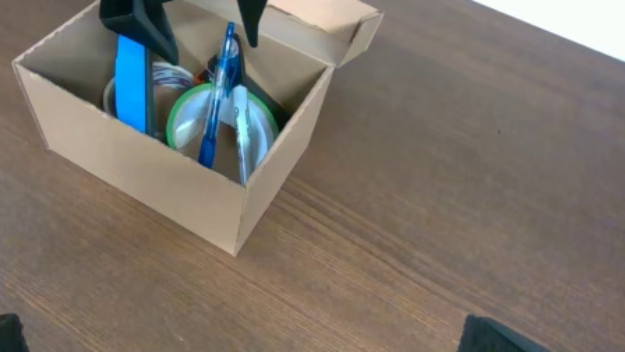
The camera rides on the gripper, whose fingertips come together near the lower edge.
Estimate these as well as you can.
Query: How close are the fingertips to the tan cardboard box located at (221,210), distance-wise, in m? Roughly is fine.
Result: 0.22m
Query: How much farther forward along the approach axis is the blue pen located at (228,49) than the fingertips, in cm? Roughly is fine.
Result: 29cm
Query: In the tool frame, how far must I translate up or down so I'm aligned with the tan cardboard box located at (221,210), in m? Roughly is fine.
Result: down by 0.08m
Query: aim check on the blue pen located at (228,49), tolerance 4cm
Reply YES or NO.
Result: YES
